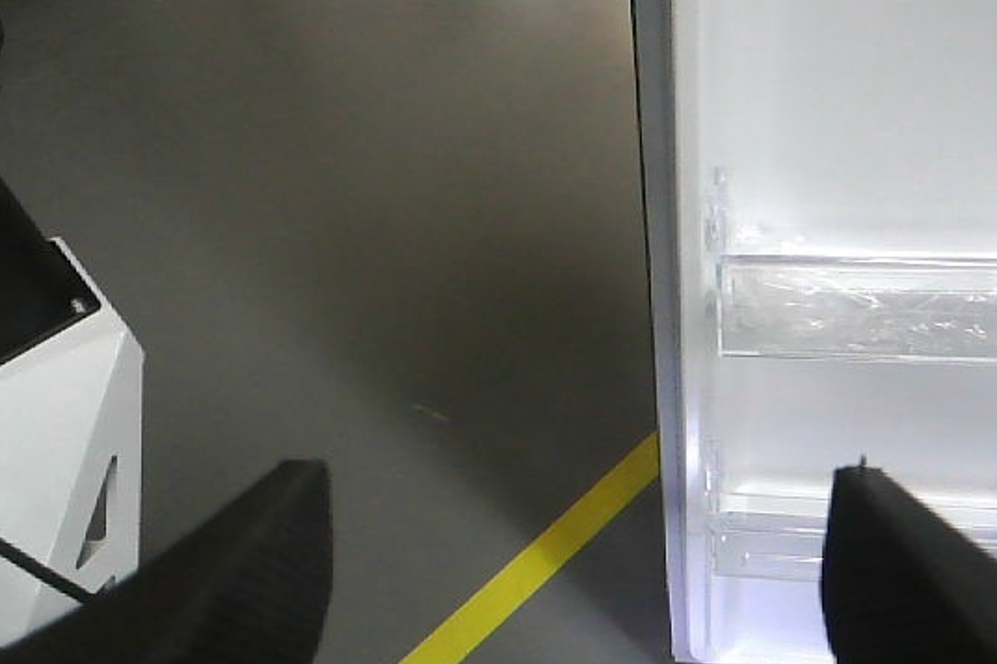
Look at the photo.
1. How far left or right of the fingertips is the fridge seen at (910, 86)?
Relative to the jaws, the side-to-side position of the fridge seen at (910, 86) is 177 millimeters right.
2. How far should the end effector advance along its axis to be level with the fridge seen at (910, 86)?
Counting only the direction the gripper points, the fridge seen at (910, 86) is ahead of the jaw tips by 396 millimeters.
